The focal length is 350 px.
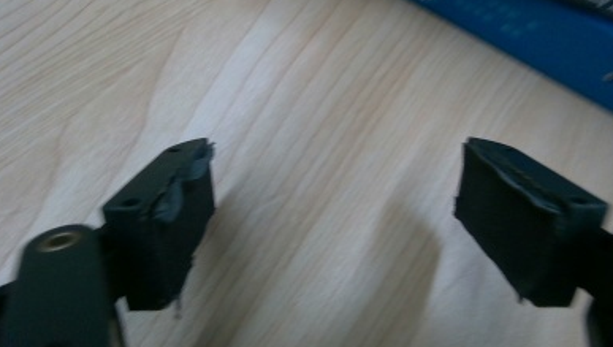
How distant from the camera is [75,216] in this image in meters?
0.103

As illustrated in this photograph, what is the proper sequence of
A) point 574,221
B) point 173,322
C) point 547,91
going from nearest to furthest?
point 574,221 → point 173,322 → point 547,91

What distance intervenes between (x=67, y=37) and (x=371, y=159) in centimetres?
12.0

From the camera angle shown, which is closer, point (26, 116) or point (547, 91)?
point (26, 116)

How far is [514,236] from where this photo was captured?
74 mm

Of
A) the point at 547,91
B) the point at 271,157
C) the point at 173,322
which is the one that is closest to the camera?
the point at 173,322

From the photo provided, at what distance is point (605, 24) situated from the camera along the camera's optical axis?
0.114 meters

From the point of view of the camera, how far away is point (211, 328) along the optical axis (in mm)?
94

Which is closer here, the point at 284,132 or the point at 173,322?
the point at 173,322

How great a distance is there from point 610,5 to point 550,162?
2.12 inches

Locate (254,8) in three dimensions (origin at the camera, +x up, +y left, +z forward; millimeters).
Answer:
(68, 22, 141)

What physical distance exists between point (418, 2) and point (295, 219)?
0.111 m

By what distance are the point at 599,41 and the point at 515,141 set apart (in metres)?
0.044

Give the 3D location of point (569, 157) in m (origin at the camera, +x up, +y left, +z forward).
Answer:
(0.006, -0.099, 0.126)

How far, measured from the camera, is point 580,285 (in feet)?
0.218

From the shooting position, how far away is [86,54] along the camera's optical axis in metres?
0.125

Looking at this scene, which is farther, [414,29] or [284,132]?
[414,29]

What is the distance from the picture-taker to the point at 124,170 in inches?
4.31

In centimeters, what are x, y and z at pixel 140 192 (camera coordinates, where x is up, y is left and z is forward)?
(-0.4, 3.3, 6.9)

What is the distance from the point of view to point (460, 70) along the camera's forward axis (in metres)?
0.137

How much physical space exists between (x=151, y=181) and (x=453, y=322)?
9.1cm

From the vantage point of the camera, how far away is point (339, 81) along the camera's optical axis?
0.130m

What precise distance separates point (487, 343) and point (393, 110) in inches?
3.18
